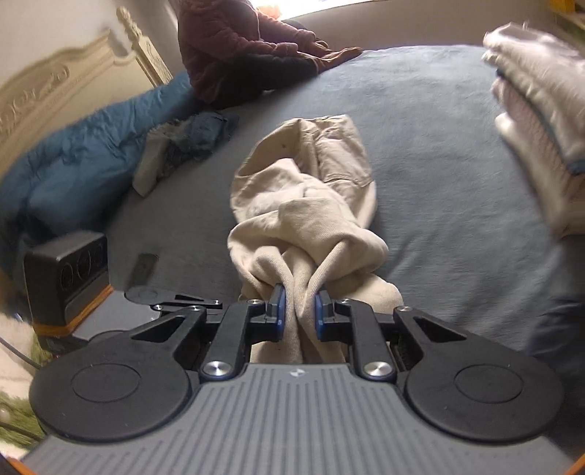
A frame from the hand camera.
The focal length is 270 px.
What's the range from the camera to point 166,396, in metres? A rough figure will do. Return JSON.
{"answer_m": 0.05}
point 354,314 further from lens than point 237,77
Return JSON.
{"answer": false}
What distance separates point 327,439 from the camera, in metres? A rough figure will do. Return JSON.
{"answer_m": 0.04}
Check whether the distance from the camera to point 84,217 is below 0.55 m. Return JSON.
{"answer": false}
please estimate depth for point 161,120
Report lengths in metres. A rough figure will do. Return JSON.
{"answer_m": 0.97}
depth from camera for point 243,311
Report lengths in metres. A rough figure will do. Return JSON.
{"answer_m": 0.09}
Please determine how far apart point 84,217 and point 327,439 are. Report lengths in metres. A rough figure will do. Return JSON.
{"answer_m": 1.02}
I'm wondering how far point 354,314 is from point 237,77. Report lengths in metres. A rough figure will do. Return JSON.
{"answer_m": 1.03}
